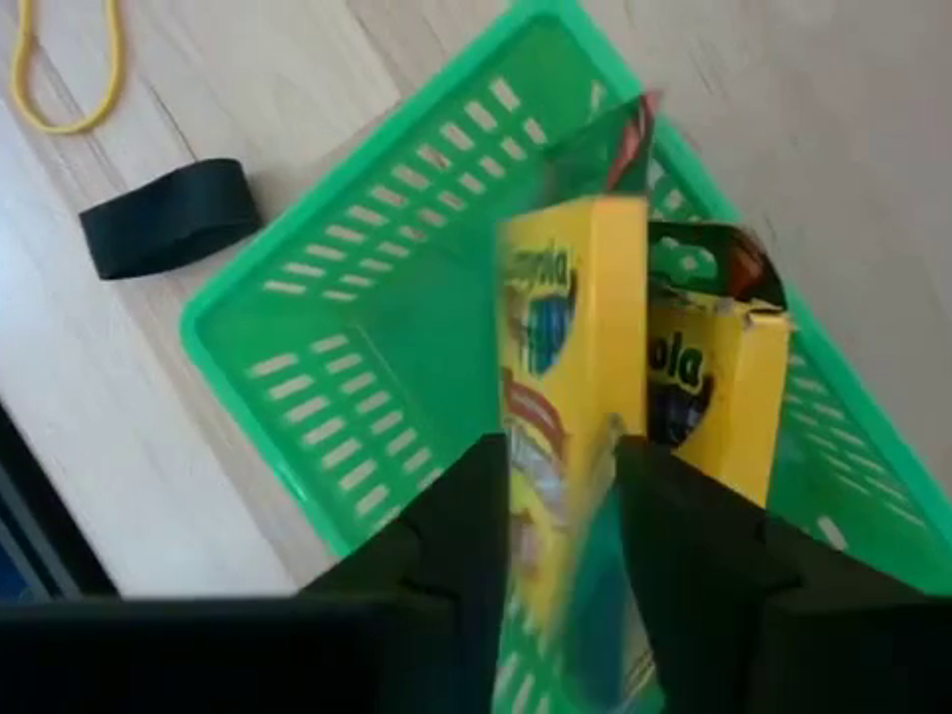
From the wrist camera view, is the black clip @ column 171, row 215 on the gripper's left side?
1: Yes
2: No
1: Yes
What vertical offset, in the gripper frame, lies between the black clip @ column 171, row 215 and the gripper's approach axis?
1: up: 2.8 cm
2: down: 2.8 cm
1: up: 2.8 cm
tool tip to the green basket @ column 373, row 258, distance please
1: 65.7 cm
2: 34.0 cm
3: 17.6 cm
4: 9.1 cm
4: 9.1 cm
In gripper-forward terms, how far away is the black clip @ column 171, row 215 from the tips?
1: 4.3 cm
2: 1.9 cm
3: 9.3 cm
3: 9.3 cm
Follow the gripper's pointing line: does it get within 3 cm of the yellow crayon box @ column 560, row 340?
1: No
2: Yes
2: Yes
